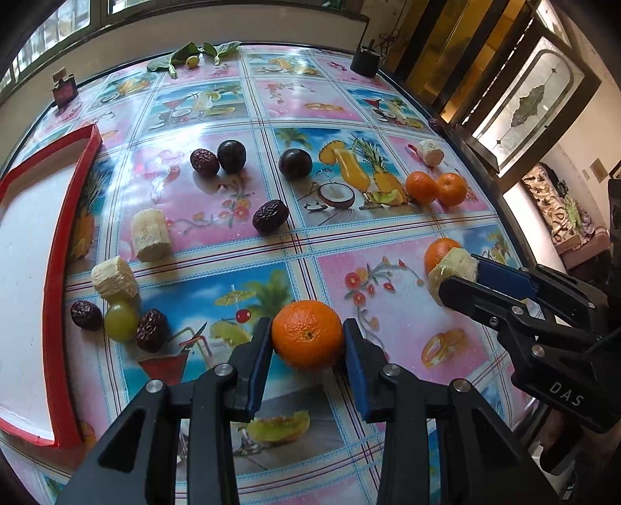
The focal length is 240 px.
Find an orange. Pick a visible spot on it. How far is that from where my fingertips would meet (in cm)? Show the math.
Where the fingertips would meet: pixel (307, 325), depth ≈ 13.1 cm
Orange: pixel (307, 330), depth ≈ 10.0 cm
Ahead = object depth − fingertip depth = 10.0 − 13.1 = -3.1 cm
Right of the fingertips ≈ 0.0 cm
Down from the fingertips ≈ -0.6 cm
Distance = √(ahead² + right² + down²) = √((-3.1)² + 0.0² + (-0.6)²) = 3.2 cm
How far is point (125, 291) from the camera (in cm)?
11.0
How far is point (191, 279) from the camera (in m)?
0.141
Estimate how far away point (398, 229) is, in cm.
19.5
